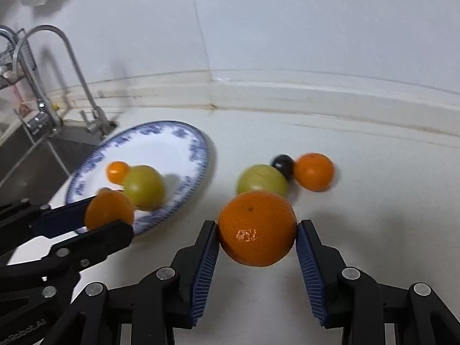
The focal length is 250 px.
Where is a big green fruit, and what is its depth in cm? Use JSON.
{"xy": [265, 178], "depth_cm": 21.9}
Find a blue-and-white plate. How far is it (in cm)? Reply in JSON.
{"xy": [174, 147], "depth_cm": 33.2}
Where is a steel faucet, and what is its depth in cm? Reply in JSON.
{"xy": [100, 124], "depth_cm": 40.9}
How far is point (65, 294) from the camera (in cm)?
7.6
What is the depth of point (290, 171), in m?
0.257
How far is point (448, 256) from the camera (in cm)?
17.0
